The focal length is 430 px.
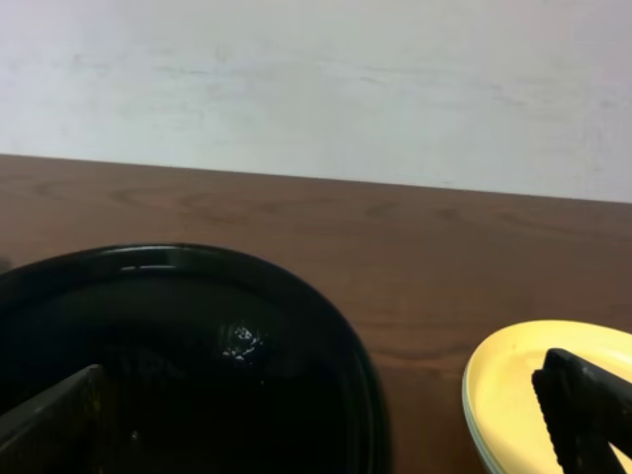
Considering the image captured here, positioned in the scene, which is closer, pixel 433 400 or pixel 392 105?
pixel 433 400

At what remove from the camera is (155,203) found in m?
0.53

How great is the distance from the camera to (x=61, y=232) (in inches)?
18.27

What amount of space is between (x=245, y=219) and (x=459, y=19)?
34.1cm

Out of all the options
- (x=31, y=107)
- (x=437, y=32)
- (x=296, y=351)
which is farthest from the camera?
(x=31, y=107)

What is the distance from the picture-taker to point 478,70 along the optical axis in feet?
1.72

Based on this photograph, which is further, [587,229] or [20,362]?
[587,229]

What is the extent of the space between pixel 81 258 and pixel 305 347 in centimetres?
22.5

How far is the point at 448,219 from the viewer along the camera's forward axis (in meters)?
0.53

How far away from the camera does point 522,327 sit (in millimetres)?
328

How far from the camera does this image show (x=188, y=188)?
57.4 cm

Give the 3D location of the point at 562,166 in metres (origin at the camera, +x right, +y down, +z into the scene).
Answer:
(0.328, -0.094, 0.570)

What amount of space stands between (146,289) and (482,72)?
1.495 ft

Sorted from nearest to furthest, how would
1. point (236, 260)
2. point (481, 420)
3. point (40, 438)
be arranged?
point (40, 438) → point (481, 420) → point (236, 260)

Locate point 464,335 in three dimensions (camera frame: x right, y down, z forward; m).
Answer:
(0.122, 0.081, 0.353)

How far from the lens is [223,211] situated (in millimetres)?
522

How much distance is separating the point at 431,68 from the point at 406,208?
17.5cm

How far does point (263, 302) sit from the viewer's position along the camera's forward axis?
0.37 meters

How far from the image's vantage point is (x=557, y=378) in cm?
8.9

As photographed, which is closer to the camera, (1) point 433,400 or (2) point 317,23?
(1) point 433,400

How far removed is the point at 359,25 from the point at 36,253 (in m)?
0.44

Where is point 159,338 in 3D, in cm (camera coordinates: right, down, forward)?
(-12.1, 7.9, 33.2)

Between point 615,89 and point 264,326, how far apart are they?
0.51 m
